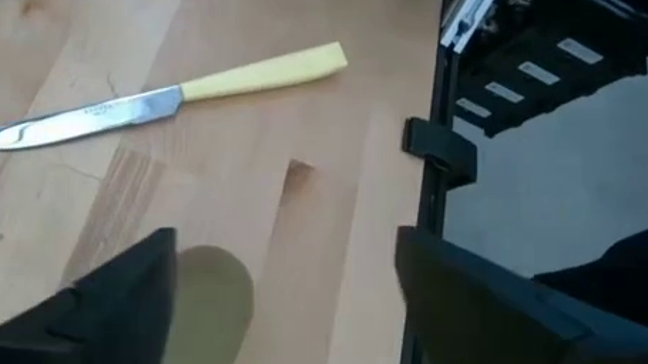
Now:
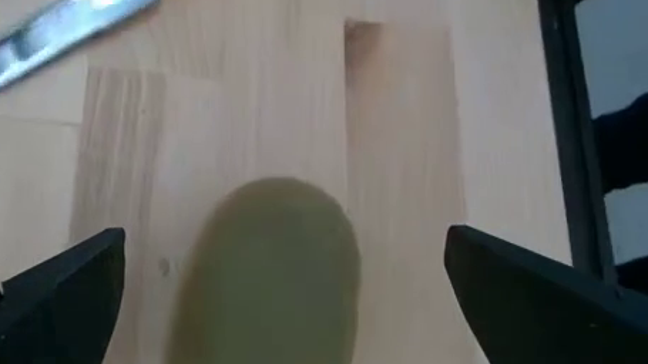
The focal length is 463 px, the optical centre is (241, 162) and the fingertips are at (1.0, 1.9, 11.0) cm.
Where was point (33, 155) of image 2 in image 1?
[67, 191]
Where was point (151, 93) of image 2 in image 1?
[153, 172]
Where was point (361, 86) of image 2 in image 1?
[290, 206]
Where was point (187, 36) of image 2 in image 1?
[186, 142]
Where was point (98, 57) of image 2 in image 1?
[127, 140]
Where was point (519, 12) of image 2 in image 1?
[408, 185]
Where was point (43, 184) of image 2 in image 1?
[67, 212]
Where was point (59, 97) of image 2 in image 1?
[94, 158]
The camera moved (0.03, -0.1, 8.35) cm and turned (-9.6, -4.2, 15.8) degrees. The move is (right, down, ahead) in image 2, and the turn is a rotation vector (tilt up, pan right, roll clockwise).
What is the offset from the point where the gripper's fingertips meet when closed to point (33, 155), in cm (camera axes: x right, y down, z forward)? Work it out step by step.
Same point in image 1: (67, 191)
Lens distortion: small
With the camera's turn undone = (67, 191) rotated by (9.6, 4.2, -15.8) degrees = (109, 155)
Shift in x = 109 − 33 = 76 px
Pixels from centre = 109 − 241 = -132 px
Depth = (focal length × move right − pixels from centre × move ahead) / shift = (463 × 0.03 − (-132) × 8.35) / 76 = (13.89 − (-1102.2)) / 76 = 1116.09 / 76 = 14.7 cm
Right of the camera = (x − centre x) × depth / focal length = (33 − 241) × 14.7 / 463 = -6.6 cm
Down from the camera = (y − centre y) × depth / focal length = (155 − 162) × 14.7 / 463 = -0.2 cm
From the fingertips = (right, down, depth) − fingertips = (-6.6, -0.2, 14.7) − (1.0, 1.9, 11.0) = (-7.6, -2.1, 3.7) cm
If I closed now, would that point be between the fingertips? no
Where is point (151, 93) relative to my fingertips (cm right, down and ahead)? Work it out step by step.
Same point in image 1: (153, 172)
Lens distortion: small
With the camera's turn undone = (153, 172) rotated by (9.6, 4.2, -15.8) degrees = (182, 114)
Shift in x = 182 − 151 = 31 px
Pixels from centre = 182 − 241 = -59 px
Depth = (focal length × move right − pixels from centre × move ahead) / shift = (463 × 0.03 − (-59) × 8.35) / 31 = (13.89 − (-492.65)) / 31 = 506.54 / 31 = 16.3 cm
Right of the camera = (x − centre x) × depth / focal length = (151 − 241) × 16.3 / 463 = -3.2 cm
Down from the camera = (y − centre y) × depth / focal length = (93 − 162) × 16.3 / 463 = -2.4 cm
From the fingertips = (right, down, depth) − fingertips = (-3.2, -2.4, 16.3) − (1.0, 1.9, 11.0) = (-4.2, -4.3, 5.3) cm
If I closed now, would that point be between the fingertips? no
